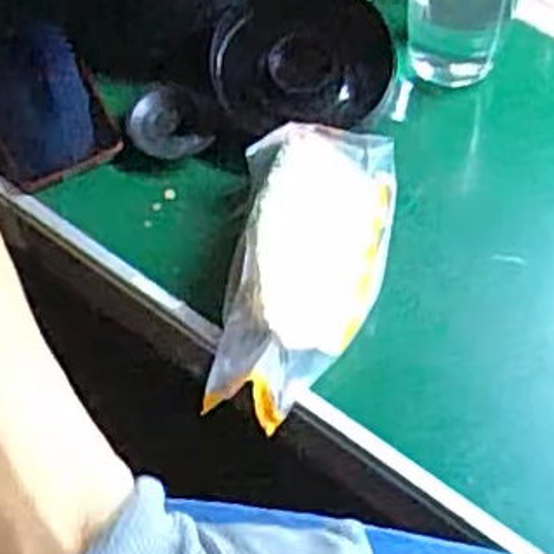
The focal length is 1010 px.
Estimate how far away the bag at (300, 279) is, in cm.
60.9
